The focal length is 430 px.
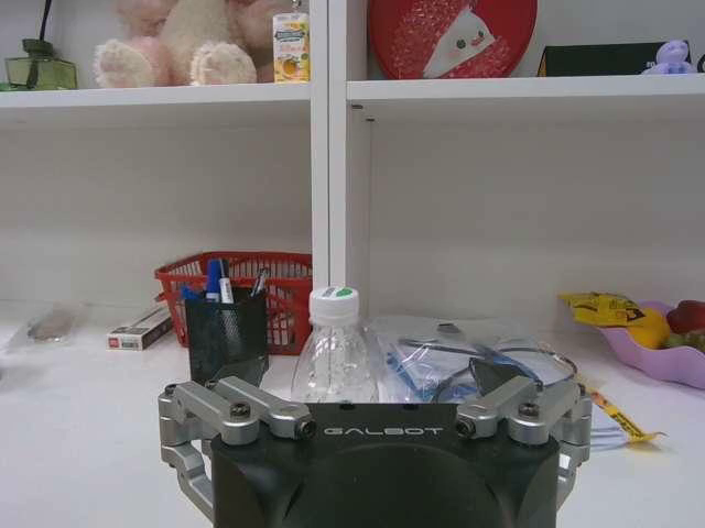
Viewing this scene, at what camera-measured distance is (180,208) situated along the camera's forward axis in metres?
0.751

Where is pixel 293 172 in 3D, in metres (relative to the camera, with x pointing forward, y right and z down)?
(0.707, -0.088, -0.157)

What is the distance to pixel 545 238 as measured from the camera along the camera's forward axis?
0.672 meters

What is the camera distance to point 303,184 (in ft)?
2.323

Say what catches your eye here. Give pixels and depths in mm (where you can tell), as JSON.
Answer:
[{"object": "red plastic basket", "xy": [280, 292], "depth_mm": 575}, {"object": "black mesh cup", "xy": [226, 334]}, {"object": "small clear plastic bottle", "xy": [334, 358]}]

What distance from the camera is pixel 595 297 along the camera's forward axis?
0.606 m

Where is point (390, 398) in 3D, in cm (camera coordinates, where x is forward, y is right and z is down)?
(48.7, 4.9, 14.9)

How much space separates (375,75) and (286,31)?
18.1 centimetres

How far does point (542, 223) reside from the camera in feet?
2.190

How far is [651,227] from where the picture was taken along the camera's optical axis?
2.110ft

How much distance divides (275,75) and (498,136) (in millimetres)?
349

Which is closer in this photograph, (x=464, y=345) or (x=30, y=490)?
(x=30, y=490)

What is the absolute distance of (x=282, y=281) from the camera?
0.558m

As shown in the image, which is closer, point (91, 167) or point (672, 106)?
point (672, 106)

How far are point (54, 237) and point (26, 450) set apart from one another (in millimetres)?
531

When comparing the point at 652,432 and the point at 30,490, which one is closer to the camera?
the point at 30,490

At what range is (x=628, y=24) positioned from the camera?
0.590 metres

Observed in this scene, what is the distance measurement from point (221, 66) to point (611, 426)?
56.7cm
